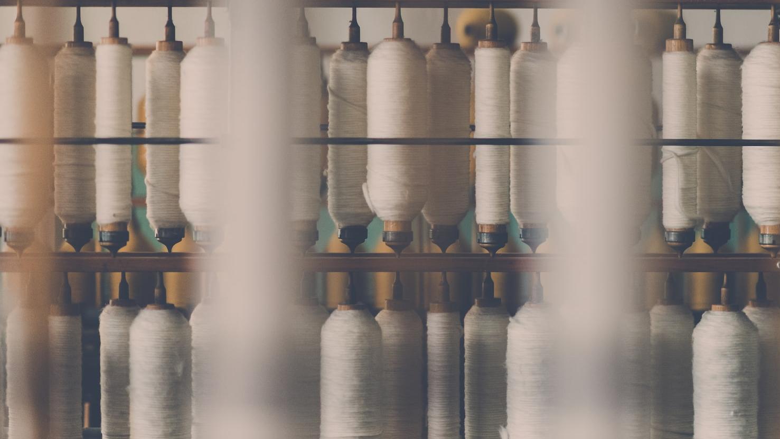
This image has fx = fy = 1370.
Prompt: is the white yarn @ 202,125 closer than 1 meter to the camera
Response: No

Prompt: Is the thread spool @ 678,129 more than 1 meter from where the picture was taken?
Response: Yes

Prompt: I want to know how far the white yarn @ 202,125 is from the thread spool @ 678,129. Round it. Use a full sentence.
Response: Between the white yarn @ 202,125 and the thread spool @ 678,129, the distance is 0.7 meters.

Prompt: What is the true 3D distance from the spot at pixel 351,188 to the spot at pixel 273,421? Round it. Use a full sentence.
Response: Going straight from the spot at pixel 351,188 to the spot at pixel 273,421 covers 0.4 meters.

